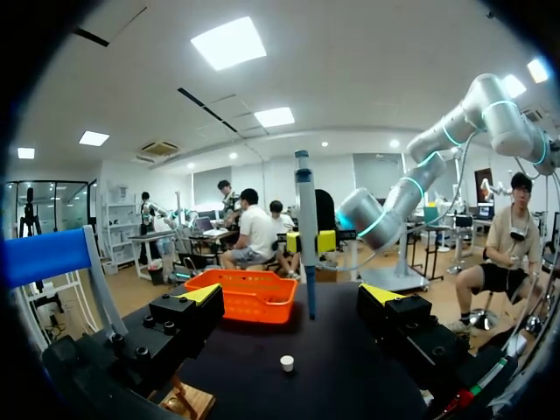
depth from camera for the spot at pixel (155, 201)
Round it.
~442 cm
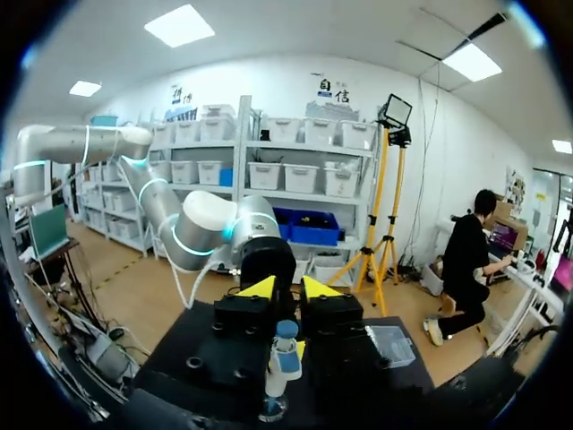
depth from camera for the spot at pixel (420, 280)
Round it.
~183 cm
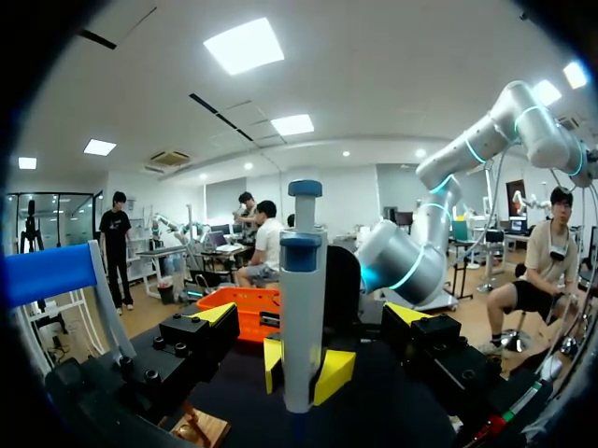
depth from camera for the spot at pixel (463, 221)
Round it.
~178 cm
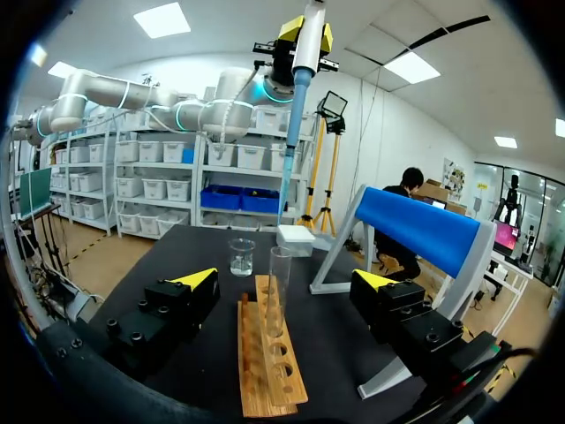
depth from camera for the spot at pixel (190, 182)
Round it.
~185 cm
